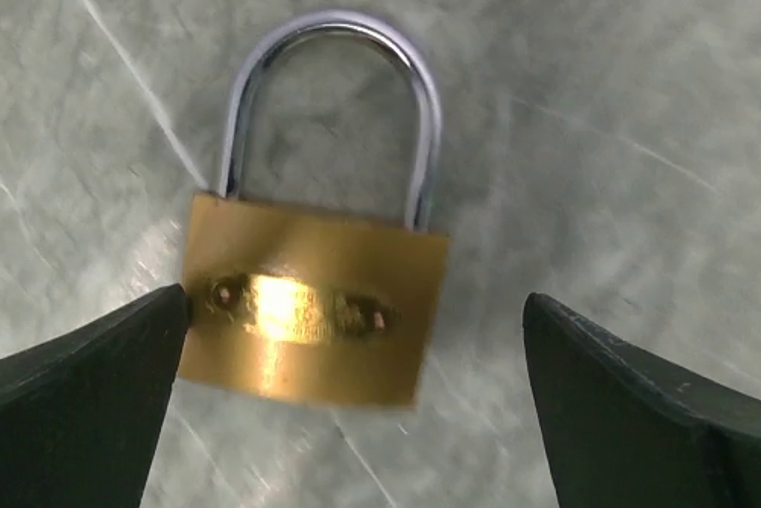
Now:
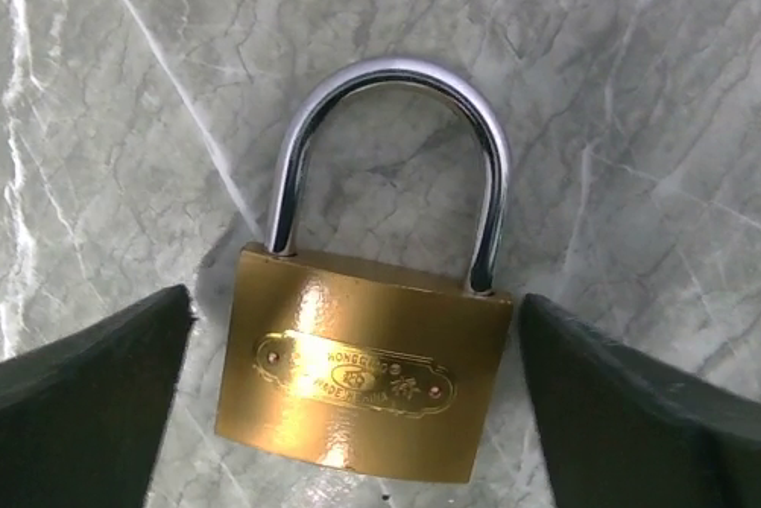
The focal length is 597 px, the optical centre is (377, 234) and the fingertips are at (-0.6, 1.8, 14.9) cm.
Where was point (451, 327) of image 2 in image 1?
[394, 263]
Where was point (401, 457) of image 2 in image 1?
[352, 387]
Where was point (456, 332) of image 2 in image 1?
[398, 267]
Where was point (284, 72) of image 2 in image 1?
[222, 28]
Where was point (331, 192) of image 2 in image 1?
[274, 142]
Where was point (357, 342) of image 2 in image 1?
[305, 280]
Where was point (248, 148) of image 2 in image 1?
[189, 103]
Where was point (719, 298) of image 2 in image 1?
[626, 222]
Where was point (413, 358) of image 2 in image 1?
[359, 293]
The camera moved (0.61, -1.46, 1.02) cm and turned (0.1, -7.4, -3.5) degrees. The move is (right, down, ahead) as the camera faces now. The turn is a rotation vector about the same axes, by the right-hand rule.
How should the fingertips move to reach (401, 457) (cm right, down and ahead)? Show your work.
Match in image 1: (352, 387)
Lens distortion: small
With the camera's turn undone = (352, 387) rotated by (-0.1, 7.4, 3.5) degrees = (420, 389)
Parallax in y = 389 - 457 = -68 px
Pixels from centre = 389 - 234 = 155 px
Depth = (focal length * move down - pixels from centre * move ahead) / parallax = (597 * (-1.46) - 155 * 1.02) / (-68) = (-871.62 - 158.1) / (-68) = -1029.72 / (-68) = 15.1 cm
Right of the camera = (x - centre x) * depth / focal length = (401 - 377) * 15.1 / 597 = 0.6 cm
Down from the camera = (y - centre y) * depth / focal length = (457 - 234) * 15.1 / 597 = 5.6 cm
Offset = (right, down, depth) - fingertips = (0.6, 5.6, 15.1) - (-0.6, 1.8, 14.9) = (1.2, 3.8, 0.2) cm
If I closed now, would that point be between the fingertips? no
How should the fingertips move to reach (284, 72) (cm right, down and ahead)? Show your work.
Match in image 1: (222, 28)
Lens distortion: small
With the camera's turn undone = (222, 28) rotated by (-0.1, 7.4, 3.5) degrees = (314, 27)
Parallax in y = 27 - 72 = -45 px
Pixels from centre = 27 - 234 = -207 px
Depth = (focal length * move down - pixels from centre * move ahead) / parallax = (597 * (-1.46) - (-207) * 1.02) / (-45) = (-871.62 - (-211.14)) / (-45) = -660.48 / (-45) = 14.7 cm
Right of the camera = (x - centre x) * depth / focal length = (284 - 377) * 14.7 / 597 = -2.3 cm
Down from the camera = (y - centre y) * depth / focal length = (72 - 234) * 14.7 / 597 = -4.0 cm
Offset = (right, down, depth) - fingertips = (-2.3, -4.0, 14.7) - (-0.6, 1.8, 14.9) = (-1.7, -5.8, -0.2) cm
If I closed now, would that point be between the fingertips? no
